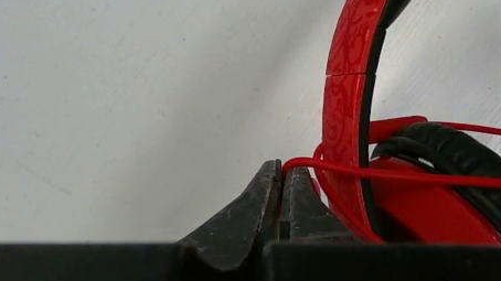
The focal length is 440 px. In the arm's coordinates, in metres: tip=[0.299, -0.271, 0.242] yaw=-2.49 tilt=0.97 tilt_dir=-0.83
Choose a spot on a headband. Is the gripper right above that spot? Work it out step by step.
Headband: pixel (345, 77)
Where the gripper would land: (332, 166)
Error right in the picture ~ 0.021 m
Error up in the picture ~ 0.031 m
Picture right, in the arm's axes = (cos(yaw), sin(yaw)) = (cos(-2.49), sin(-2.49)) = (-0.795, -0.606)
Picture up, in the arm's axes = (-sin(yaw), cos(yaw)) = (0.606, -0.795)
Move = error right * picture right + error up * picture up = 0.021 * (-0.795, -0.606) + 0.031 * (0.606, -0.795) = (0.002, -0.037) m
Target = tip + move = (0.299, -0.271) + (0.002, -0.037) = (0.301, -0.308) m
Length of the move = sqrt(0.002**2 + (-0.037)**2) = 0.037 m
Lined up (within 0.02 m)? 0.037 >= 0.02, so no
